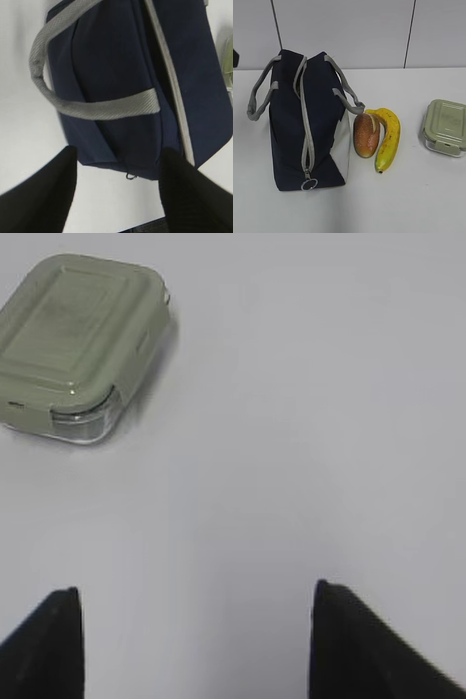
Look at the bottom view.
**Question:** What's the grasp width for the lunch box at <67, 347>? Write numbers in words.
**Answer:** Eleven centimetres

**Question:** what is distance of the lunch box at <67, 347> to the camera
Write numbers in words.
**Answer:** Forty-one centimetres

